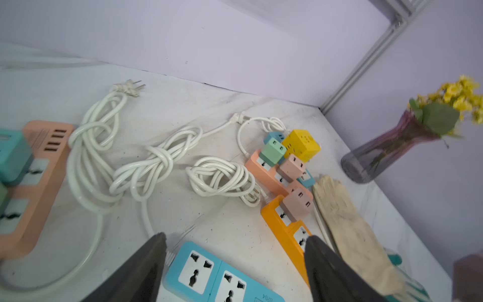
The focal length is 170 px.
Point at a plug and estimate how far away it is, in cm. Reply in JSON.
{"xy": [290, 169], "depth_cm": 35.2}
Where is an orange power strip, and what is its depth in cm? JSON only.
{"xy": [292, 233], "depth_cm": 29.8}
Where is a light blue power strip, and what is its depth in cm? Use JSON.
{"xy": [200, 278], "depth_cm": 20.6}
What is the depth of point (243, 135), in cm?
45.5
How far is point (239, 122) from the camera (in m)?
0.466
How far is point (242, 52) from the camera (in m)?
0.482
